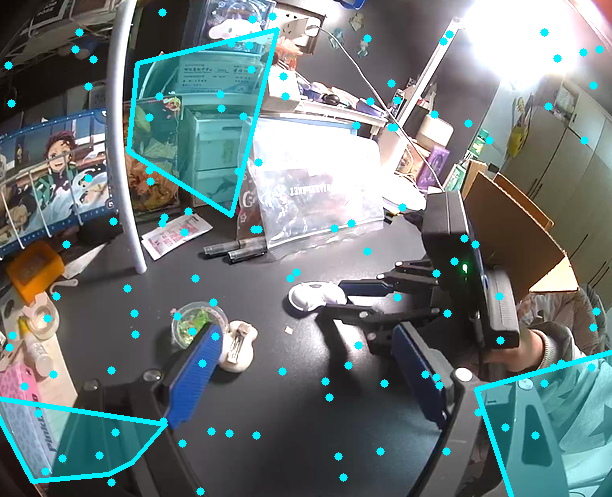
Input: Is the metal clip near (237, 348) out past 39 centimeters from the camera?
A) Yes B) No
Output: B)
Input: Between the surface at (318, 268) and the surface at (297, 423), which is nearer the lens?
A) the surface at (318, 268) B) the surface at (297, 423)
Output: B)
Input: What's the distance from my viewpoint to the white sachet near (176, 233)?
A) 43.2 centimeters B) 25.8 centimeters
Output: B)
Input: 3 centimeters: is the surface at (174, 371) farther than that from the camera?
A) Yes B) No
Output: A)
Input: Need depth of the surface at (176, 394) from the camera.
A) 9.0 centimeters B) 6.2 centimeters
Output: B)
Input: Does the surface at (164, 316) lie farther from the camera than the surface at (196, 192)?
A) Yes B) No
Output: B)
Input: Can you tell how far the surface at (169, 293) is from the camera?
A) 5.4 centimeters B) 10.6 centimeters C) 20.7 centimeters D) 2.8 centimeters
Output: C)
